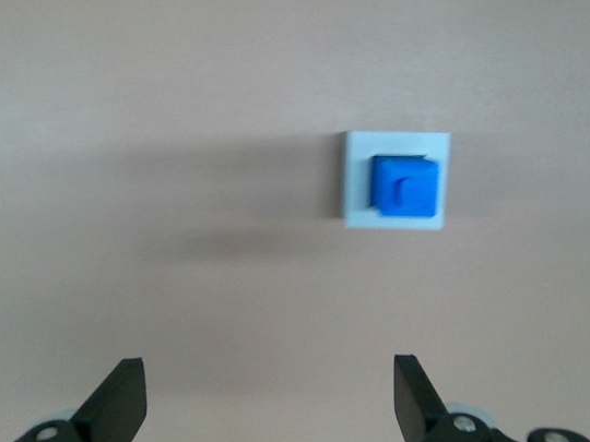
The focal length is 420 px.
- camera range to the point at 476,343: 506 mm
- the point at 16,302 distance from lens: 529 mm
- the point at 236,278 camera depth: 506 mm
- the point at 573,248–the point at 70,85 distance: 602 mm
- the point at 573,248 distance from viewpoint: 476 mm
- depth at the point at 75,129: 481 mm
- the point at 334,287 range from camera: 502 mm
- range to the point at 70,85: 471 mm
